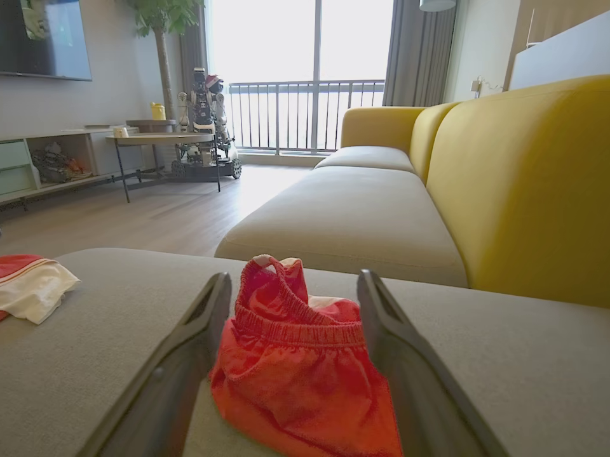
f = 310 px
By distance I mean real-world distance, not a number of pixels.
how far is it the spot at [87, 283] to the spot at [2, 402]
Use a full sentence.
The estimated distance from the spot at [2, 402] to the spot at [87, 283] is 0.22m.

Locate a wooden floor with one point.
[148, 216]

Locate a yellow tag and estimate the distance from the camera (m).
I'd need a view that shows the yellow tag, and this one doesn't.

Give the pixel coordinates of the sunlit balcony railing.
[314, 114]

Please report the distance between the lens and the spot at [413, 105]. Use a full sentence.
The camera is separated from the spot at [413, 105] by 3.62m.

